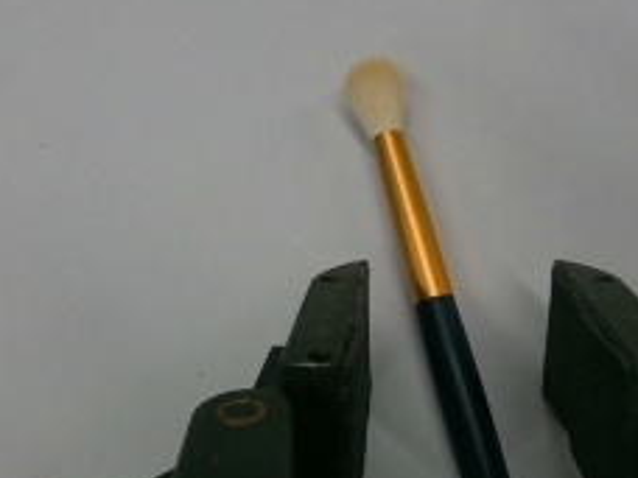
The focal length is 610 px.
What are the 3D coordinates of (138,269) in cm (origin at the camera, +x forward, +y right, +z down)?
(12.2, -3.4, 0.6)

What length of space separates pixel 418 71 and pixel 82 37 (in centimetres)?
7.6

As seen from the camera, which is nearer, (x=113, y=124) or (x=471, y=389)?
(x=471, y=389)

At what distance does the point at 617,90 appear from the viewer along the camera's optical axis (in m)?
0.121

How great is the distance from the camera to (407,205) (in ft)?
0.375

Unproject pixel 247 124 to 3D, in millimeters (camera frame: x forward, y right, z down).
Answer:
(132, -14, -24)

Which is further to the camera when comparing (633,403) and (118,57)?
(118,57)

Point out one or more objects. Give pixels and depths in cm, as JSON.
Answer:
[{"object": "white table", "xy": [26, 107], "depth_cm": 14.2}]

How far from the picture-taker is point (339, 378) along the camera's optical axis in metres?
0.069

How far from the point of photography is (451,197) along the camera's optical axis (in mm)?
118

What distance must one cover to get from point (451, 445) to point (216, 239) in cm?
5.9

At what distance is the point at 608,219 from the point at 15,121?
0.124 meters

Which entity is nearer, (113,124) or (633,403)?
(633,403)

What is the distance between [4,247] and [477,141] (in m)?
0.096

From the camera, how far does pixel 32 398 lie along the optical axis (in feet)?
0.380

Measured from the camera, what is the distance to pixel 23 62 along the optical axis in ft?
0.481

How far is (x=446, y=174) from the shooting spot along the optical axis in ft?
0.393

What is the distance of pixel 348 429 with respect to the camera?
7.1 centimetres
